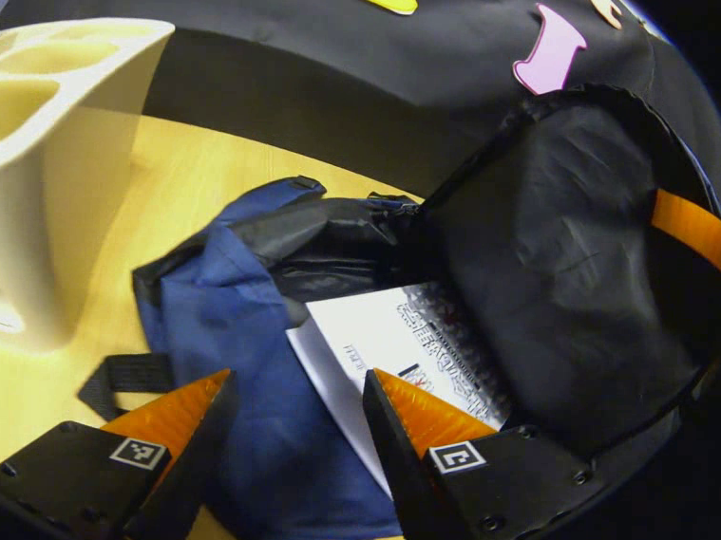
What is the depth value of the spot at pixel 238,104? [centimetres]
About 34.2cm
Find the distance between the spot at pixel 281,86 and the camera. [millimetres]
About 339mm
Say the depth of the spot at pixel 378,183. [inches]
About 20.0in
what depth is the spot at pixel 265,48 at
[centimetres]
About 28.6cm
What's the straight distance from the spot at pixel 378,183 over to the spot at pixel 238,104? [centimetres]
About 27.8cm
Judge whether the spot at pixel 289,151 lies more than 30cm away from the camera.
Yes
